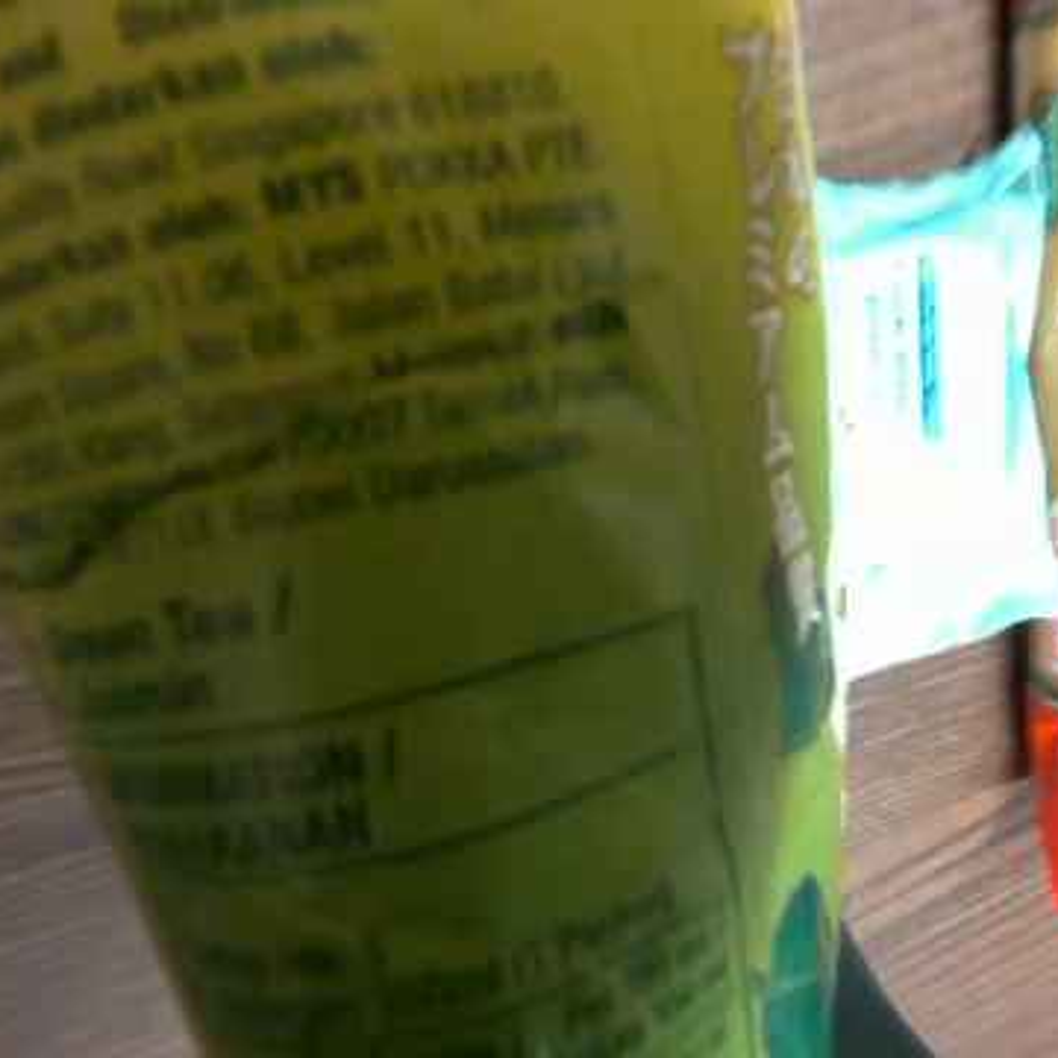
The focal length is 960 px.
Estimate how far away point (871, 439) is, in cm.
22.6
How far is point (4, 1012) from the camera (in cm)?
23.6
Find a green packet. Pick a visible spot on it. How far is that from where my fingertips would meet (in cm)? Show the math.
Where the fingertips would meet: pixel (576, 870), depth: about 9.5 cm
Green packet: pixel (944, 571), depth: about 24.6 cm
Forward = object depth - fingertip depth = 24.6 - 9.5 = 15.1 cm
Right of the fingertips: about 9.3 cm
Down from the fingertips: about -2.4 cm
Total distance = sqrt(forward^2 + right^2 + down^2) = sqrt(15.1^2 + 9.3^2 + (-2.4)^2) = 17.9 cm
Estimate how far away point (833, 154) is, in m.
0.23
